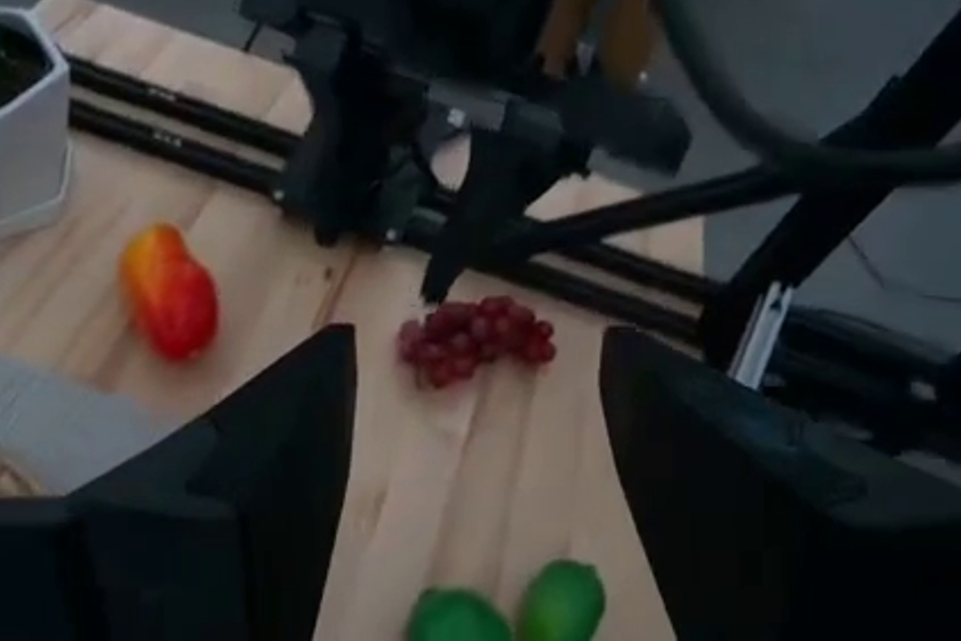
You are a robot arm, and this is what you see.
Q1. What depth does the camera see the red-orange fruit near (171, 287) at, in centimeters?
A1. 54.4

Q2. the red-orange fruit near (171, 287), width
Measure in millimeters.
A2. 67

